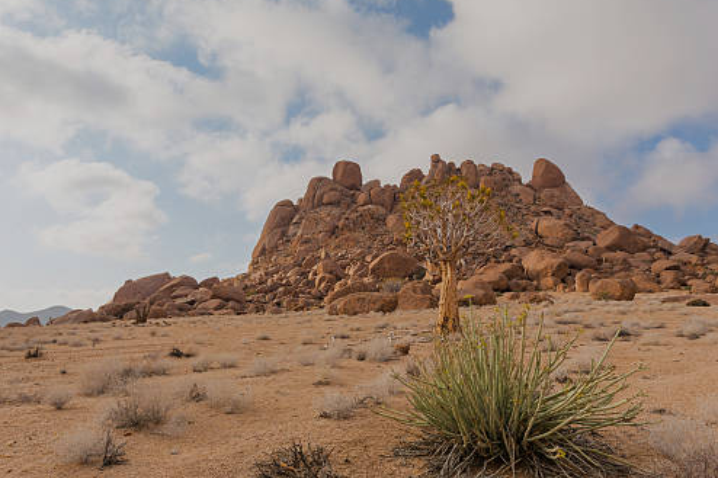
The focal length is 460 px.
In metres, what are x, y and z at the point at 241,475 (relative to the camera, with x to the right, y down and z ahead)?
(-1.00, 2.03, 3.87)

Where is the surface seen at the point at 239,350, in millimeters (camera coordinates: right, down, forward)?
(-3351, 3121, 12603)

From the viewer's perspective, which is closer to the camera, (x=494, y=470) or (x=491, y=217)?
(x=494, y=470)

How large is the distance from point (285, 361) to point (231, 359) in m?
1.21

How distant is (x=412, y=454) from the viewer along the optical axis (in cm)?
410

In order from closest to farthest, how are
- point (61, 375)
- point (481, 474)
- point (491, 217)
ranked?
1. point (481, 474)
2. point (61, 375)
3. point (491, 217)

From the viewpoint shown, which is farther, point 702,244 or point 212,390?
point 702,244

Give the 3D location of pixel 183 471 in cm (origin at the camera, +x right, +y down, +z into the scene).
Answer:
(-154, 204, 394)

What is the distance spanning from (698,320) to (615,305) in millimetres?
7527

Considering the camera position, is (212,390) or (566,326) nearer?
(212,390)

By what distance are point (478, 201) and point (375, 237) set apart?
43784 millimetres

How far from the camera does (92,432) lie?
4.37 meters

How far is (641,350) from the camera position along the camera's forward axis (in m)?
9.93

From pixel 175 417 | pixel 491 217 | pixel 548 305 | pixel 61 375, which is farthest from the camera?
pixel 548 305

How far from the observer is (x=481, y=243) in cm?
1130

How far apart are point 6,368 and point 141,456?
26.9 feet

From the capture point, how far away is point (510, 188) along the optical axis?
6121 cm

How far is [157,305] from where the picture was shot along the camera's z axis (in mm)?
35207

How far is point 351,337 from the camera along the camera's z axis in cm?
1422

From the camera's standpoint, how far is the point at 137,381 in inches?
297

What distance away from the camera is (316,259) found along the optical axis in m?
53.5

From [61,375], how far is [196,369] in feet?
8.64

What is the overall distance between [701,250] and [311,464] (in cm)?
5610
